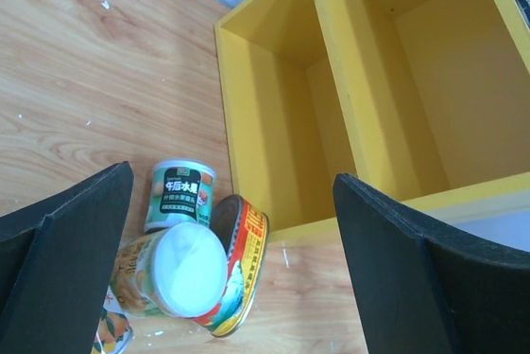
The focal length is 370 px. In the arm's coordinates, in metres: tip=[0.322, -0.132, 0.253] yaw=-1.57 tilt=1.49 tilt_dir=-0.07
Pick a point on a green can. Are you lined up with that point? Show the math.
Green can: at (182, 181)
Where the gripper would land if lowered vertically: (32, 271)
Offset right in the picture ~ 0.095 m
Offset up in the picture ~ 0.093 m
Picture right, in the arm's axes = (cos(yaw), sin(yaw)) = (cos(-1.57), sin(-1.57)) = (0.001, -1.000)
Picture up, in the arm's axes = (-sin(yaw), cos(yaw)) = (1.000, 0.001)
Move = offset right * picture right + offset up * picture up = 0.095 * (0.001, -1.000) + 0.093 * (1.000, 0.001) = (0.093, -0.095) m
Goal = tip + move = (0.322, -0.132) + (0.093, -0.095) = (0.415, -0.227) m
Length of the move = sqrt(0.093**2 + (-0.095)**2) = 0.133 m
Lined up (within 0.02 m)? 0.133 >= 0.02, so no
